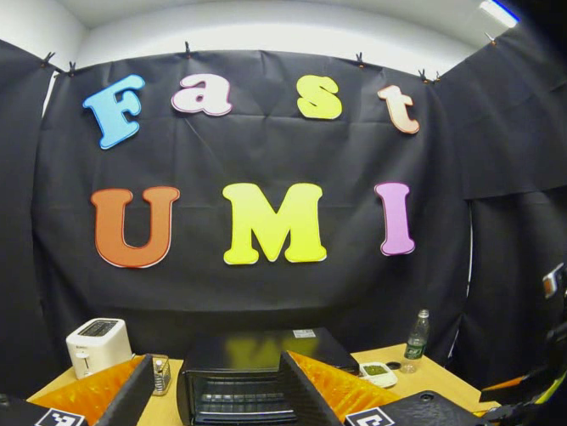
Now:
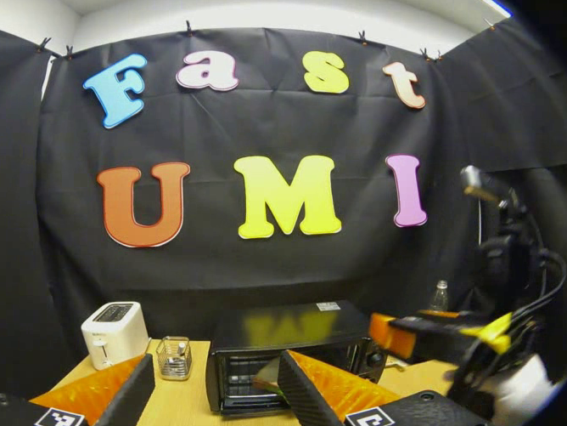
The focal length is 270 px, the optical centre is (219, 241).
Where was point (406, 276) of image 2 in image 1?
[389, 305]
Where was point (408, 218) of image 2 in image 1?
[395, 247]
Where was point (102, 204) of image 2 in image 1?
[94, 223]
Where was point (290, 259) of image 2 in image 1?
[274, 286]
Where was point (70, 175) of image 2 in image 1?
[65, 193]
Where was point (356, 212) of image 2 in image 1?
[342, 240]
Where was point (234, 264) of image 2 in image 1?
[218, 288]
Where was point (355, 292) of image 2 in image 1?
[336, 320]
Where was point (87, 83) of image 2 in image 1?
[87, 102]
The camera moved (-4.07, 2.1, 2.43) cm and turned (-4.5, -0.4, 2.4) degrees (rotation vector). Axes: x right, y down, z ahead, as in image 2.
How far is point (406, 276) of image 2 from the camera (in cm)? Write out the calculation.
Same point in image 1: (389, 305)
Lens distortion: too large to triangulate
Estimated depth ~ 82.8 cm
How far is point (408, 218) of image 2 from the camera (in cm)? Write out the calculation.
Same point in image 1: (395, 247)
Lens distortion: too large to triangulate
Estimated depth ~ 80.7 cm
